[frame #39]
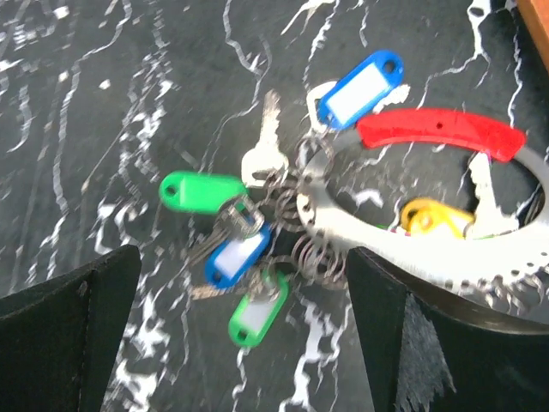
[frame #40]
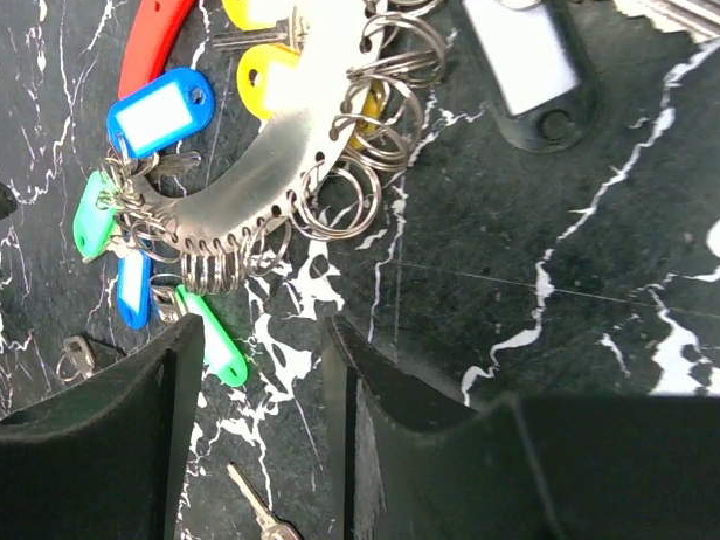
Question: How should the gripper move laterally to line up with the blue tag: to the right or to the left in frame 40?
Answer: left

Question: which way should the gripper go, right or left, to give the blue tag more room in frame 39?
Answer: left

